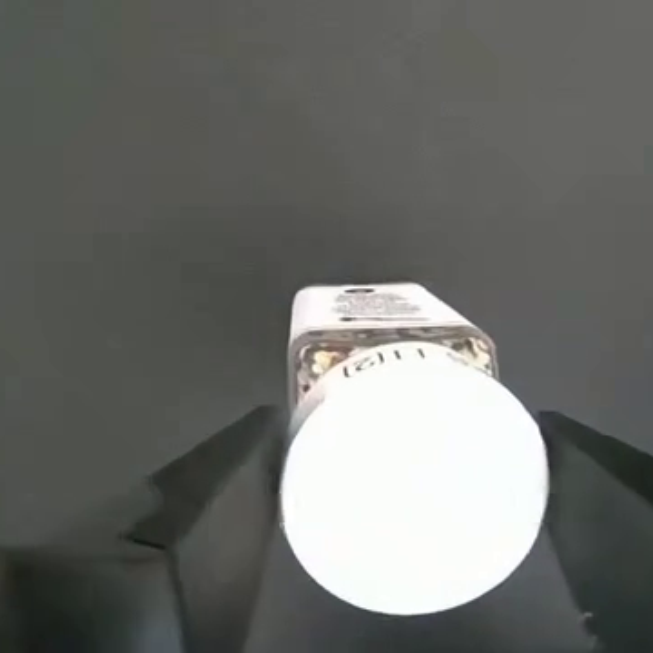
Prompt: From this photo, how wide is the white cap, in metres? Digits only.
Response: 0.042

